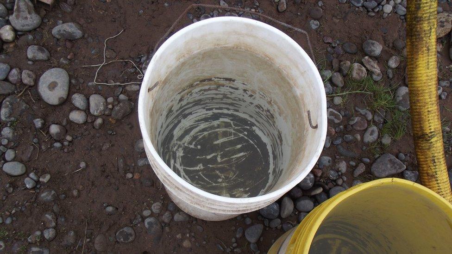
Query: Is the bucket rim at (185, 183) more than 20 cm in width? (yes/no)
Result: Yes
Query: Is the round stone at (54, 86) more than 12 cm in width? (yes/no)
Result: No
Query: Okay, the round stone at (54, 86) versus the bucket rim at (185, 183): which one's closer to the camera?
Result: the bucket rim
